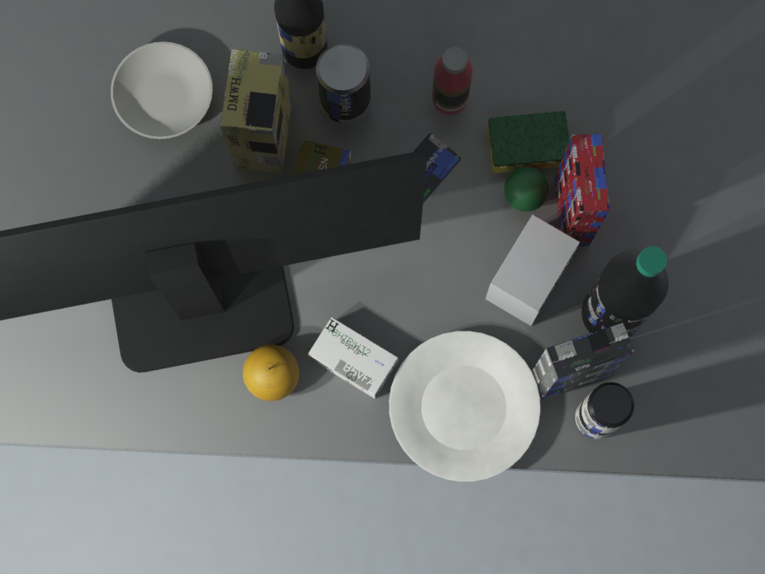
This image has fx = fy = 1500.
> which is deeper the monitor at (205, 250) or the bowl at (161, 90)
bowl
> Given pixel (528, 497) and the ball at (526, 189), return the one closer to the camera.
ball at (526, 189)
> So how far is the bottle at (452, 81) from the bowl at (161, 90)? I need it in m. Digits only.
0.39
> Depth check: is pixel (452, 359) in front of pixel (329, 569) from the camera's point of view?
Yep
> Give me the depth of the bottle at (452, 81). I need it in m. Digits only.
1.84
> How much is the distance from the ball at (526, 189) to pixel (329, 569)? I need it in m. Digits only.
1.06
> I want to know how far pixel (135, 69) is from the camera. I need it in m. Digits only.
1.95
